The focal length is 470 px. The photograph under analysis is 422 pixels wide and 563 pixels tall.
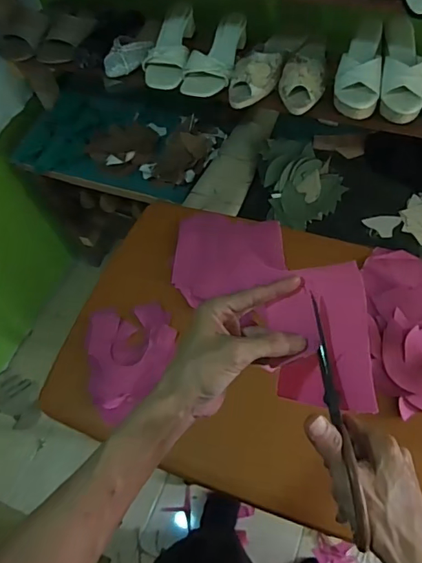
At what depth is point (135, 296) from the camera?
87.6 centimetres

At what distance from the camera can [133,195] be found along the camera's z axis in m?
1.201

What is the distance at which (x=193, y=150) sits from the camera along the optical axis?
1.095 metres

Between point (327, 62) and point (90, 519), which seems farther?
point (327, 62)

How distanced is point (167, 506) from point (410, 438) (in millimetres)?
895

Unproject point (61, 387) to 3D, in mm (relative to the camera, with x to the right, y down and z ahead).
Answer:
(-250, 174, 818)

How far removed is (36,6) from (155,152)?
0.498 metres

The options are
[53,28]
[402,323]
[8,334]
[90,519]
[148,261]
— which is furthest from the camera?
[8,334]

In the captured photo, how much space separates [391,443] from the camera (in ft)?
1.326

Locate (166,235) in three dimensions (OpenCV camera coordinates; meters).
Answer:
(-0.088, -0.094, 0.934)

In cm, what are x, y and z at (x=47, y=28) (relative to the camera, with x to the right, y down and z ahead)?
(-37.5, -58.1, 103.6)

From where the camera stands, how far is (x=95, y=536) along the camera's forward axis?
396 mm

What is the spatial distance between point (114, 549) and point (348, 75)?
133.6 centimetres

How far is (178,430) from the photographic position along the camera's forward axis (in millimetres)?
417

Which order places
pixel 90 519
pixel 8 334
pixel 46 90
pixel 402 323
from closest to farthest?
pixel 90 519 < pixel 402 323 < pixel 46 90 < pixel 8 334

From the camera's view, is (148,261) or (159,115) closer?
(148,261)

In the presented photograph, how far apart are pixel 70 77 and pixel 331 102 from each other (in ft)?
2.515

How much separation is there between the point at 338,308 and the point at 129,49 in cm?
79.3

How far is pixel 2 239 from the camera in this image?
1.404 metres

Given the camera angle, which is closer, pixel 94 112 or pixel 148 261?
pixel 148 261

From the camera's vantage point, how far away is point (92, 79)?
1278mm

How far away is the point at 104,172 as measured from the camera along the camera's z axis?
1.177m

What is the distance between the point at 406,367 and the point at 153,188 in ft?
2.296
